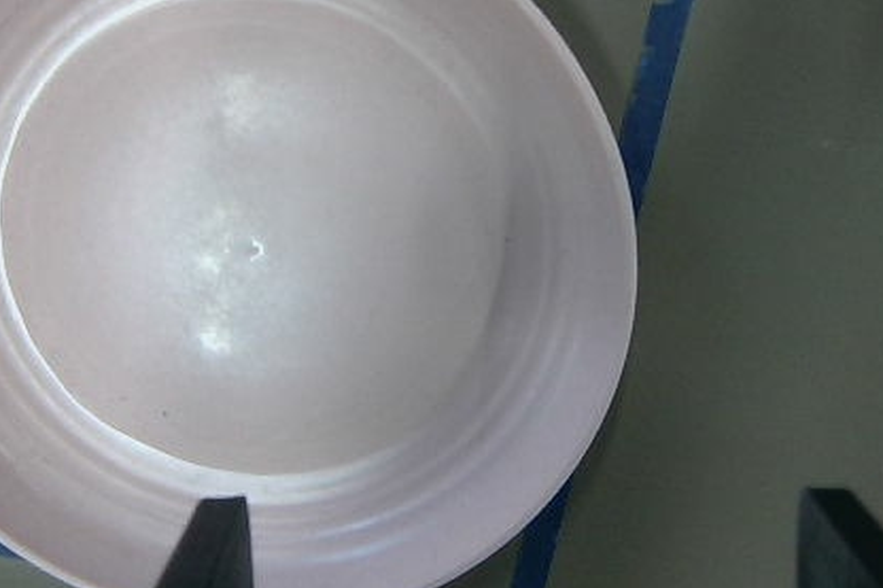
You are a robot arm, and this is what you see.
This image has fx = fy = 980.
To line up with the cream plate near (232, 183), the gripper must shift left.
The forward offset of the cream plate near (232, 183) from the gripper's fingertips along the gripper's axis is 10.9 centimeters.
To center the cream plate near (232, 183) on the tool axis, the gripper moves 7.0 centimeters left and 4.2 centimeters up.
